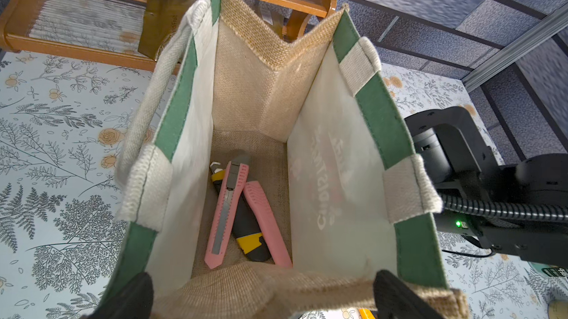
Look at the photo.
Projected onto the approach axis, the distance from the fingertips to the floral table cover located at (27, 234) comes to 140 mm.
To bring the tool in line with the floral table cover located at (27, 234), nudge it left.
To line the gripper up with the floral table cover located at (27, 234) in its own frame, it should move 279 mm left and 118 mm down.
